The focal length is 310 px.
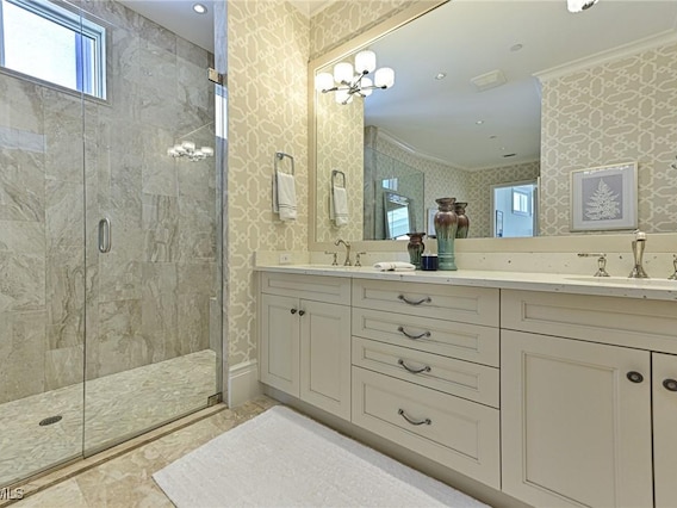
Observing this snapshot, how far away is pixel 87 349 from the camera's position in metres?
2.18

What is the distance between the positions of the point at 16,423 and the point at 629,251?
3147mm

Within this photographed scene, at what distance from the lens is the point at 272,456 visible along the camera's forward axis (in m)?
1.47

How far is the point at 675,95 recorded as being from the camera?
52.3 inches

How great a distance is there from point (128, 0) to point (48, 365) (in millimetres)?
2731

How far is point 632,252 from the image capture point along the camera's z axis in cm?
136

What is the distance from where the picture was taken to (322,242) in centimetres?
238

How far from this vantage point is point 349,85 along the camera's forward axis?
227 cm

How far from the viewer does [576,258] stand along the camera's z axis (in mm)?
1480

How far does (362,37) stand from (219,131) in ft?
3.90

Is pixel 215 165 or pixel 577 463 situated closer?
pixel 577 463

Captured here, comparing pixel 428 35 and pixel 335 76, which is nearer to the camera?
pixel 428 35

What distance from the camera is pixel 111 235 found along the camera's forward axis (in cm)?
227

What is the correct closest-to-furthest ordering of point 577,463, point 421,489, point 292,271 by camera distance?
point 577,463 < point 421,489 < point 292,271

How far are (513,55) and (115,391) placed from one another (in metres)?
3.14

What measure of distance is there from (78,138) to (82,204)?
18.4 inches

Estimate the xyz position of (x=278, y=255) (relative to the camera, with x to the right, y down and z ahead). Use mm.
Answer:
(-441, 12, 2232)

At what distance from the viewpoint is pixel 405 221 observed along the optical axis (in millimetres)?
2031

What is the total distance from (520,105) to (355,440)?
1.92m

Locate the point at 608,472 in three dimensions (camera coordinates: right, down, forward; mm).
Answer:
(796, 648, 974)

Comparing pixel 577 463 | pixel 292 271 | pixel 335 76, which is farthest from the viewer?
pixel 335 76

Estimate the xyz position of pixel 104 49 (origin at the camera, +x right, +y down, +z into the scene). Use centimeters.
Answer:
(-173, -150, 221)

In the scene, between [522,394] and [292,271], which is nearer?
[522,394]
